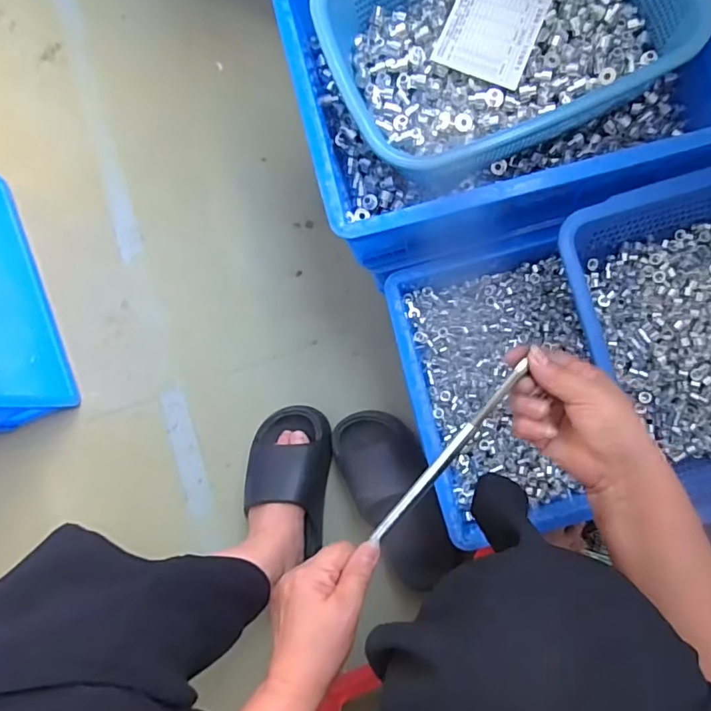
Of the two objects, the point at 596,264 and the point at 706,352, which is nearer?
the point at 706,352

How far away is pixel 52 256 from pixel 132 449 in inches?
13.26

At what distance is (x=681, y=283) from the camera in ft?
1.606

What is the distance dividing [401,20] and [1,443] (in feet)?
2.547

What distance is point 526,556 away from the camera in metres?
0.243

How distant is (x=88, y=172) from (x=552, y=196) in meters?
0.732

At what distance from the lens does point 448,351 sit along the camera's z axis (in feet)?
1.957

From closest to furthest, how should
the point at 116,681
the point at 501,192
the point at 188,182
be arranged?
the point at 116,681, the point at 501,192, the point at 188,182

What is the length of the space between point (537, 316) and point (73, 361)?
68.9 centimetres

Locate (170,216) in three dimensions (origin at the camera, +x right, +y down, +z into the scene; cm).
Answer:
(-28.6, -22.1, 86.0)

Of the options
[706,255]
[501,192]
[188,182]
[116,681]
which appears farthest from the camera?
[188,182]

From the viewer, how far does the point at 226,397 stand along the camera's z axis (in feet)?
2.650

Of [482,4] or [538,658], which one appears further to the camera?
[482,4]

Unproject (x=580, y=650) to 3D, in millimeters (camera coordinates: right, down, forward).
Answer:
(93, 121, 200)

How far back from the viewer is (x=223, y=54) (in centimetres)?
87.2

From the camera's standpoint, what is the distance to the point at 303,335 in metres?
0.805

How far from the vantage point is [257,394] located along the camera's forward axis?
0.801 meters

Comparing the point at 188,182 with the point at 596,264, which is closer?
the point at 596,264

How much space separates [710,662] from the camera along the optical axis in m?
0.293

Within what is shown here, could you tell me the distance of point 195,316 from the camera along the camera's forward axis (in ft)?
2.756

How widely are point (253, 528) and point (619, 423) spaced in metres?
0.468

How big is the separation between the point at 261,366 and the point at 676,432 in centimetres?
57.2

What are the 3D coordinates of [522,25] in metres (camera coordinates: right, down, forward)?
(0.166, -0.325, 0.485)
